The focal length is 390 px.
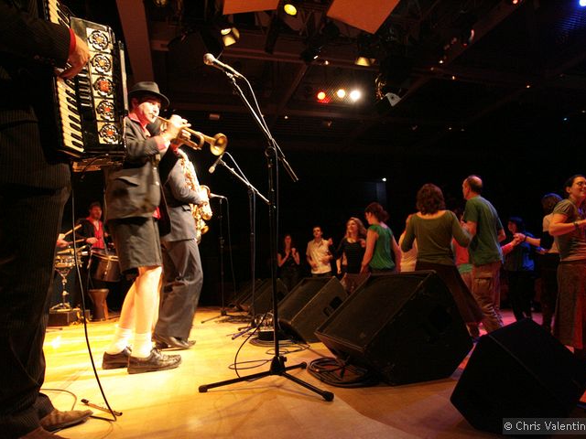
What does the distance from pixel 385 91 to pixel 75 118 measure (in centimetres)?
567

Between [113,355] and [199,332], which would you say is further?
[199,332]

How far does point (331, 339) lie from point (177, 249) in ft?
5.51

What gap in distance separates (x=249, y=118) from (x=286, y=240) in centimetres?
306

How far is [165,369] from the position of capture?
2736 mm

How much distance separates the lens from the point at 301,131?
9740 millimetres

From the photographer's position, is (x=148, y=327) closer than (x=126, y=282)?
Yes

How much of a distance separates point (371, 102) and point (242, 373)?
6.83m

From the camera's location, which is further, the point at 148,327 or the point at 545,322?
the point at 545,322

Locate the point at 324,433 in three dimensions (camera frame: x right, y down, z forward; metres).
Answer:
(0.13, 0.88, 1.59)

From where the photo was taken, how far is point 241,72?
7222mm

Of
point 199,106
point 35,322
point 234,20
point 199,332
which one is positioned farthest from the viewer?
point 199,106

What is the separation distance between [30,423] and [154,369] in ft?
4.23

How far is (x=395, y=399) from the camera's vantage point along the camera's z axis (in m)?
1.98

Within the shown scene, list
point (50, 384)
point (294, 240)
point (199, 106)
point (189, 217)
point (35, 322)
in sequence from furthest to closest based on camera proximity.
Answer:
1. point (294, 240)
2. point (199, 106)
3. point (189, 217)
4. point (50, 384)
5. point (35, 322)

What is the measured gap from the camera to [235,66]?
7024 mm

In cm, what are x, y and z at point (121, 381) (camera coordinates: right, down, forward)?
(-108, 102, 245)

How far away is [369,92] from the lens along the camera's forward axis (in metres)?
7.86

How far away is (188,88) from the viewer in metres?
7.48

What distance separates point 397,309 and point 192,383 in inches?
51.9

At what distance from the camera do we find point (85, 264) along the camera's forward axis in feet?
24.9

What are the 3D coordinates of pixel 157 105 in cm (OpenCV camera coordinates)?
(-107, -90, 309)

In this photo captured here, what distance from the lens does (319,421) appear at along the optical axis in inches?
67.5
